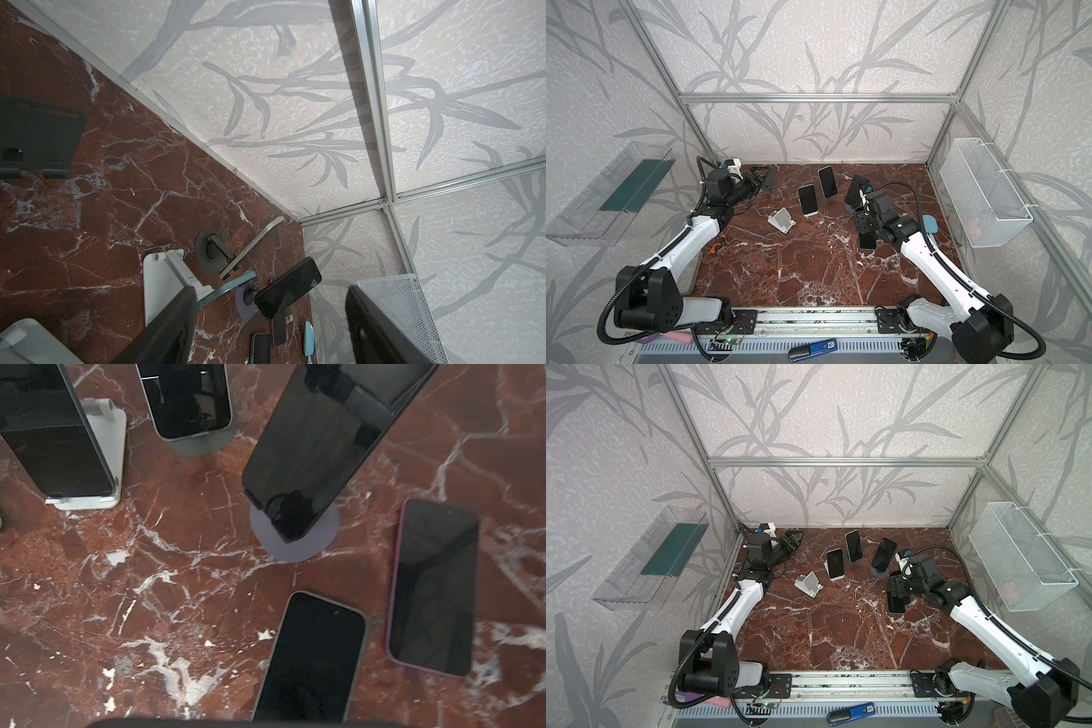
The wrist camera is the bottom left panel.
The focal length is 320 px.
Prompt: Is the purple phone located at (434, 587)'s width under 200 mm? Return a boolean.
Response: True

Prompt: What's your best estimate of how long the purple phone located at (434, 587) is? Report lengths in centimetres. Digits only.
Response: 14.7

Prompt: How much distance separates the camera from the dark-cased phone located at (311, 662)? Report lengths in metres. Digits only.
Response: 0.273

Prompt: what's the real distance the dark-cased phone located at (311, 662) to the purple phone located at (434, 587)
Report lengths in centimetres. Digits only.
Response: 12.9

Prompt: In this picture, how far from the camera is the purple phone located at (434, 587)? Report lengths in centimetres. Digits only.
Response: 29.0

